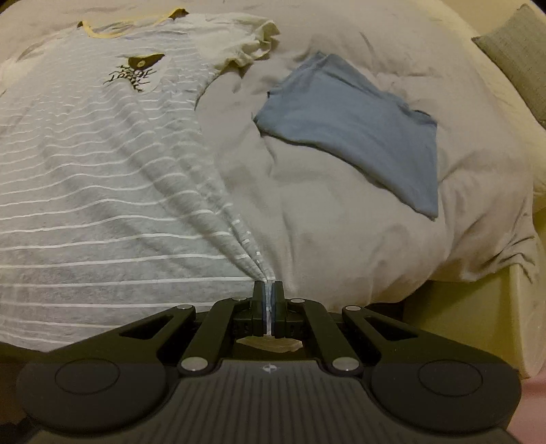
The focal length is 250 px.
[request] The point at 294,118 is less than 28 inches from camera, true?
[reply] yes
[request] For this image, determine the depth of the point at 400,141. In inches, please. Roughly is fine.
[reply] 12 inches
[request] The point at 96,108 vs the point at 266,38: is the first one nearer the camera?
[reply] yes
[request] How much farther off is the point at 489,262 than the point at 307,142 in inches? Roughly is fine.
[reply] 6 inches
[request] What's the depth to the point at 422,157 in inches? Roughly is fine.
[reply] 12 inches
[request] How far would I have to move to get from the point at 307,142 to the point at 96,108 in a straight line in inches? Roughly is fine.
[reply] 11 inches
